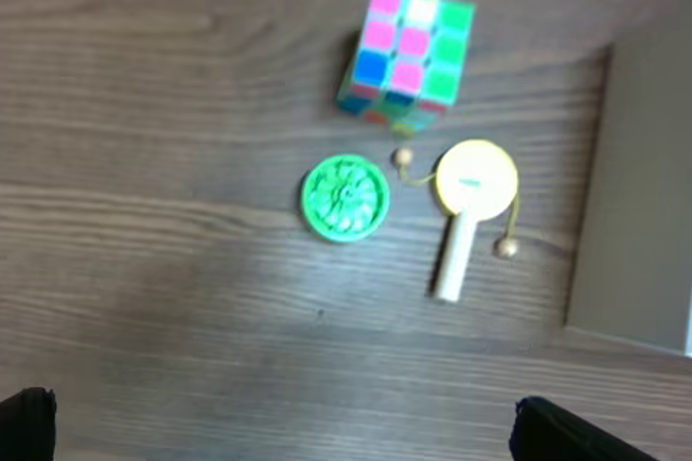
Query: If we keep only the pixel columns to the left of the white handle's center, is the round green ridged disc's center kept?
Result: Yes.
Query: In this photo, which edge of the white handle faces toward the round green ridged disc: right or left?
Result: Left.
